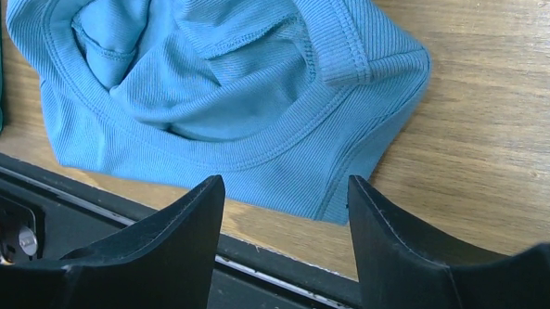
Q1. Does the royal-blue garment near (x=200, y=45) lie left or right of the jaws?
A1. left

Q2. Estimate the distance from the camera to the royal-blue garment. Use centimetres. Number only.
A2. 21.2

